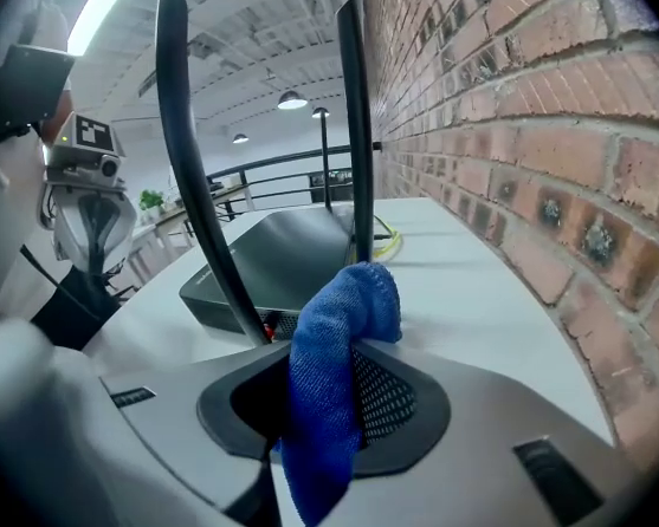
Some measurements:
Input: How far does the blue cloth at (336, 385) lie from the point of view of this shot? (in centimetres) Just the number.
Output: 8.3
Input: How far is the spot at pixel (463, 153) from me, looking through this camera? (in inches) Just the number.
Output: 10.2
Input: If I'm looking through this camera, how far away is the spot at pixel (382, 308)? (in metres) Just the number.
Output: 0.110
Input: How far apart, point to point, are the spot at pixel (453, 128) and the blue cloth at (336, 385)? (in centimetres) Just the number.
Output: 46.6
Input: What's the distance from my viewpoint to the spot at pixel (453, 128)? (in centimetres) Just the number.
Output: 26.8
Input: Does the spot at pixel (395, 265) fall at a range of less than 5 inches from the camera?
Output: no
